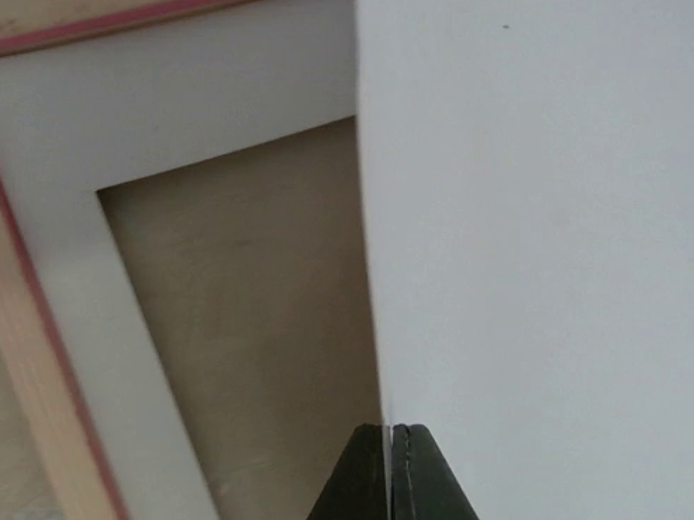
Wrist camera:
Estimate the camera's range to the surface at column 49, row 515. Tell me briefly. Maybe 188 millimetres.
Estimate the camera's range to the white mat at column 61, row 302. Tell me briefly. Maybe 193 millimetres.
Estimate the camera's range to the surface at column 425, row 325. Tell me briefly. Maybe 205 millimetres.
Estimate the camera's range to the surface at column 23, row 204. Tell me briefly. Maybe 194 millimetres.
Estimate the camera's range to the surface at column 679, row 4. Tell me briefly. Maybe 235 millimetres.
Estimate the camera's range to the surface at column 368, row 433. Tell me briefly. Maybe 86 millimetres.
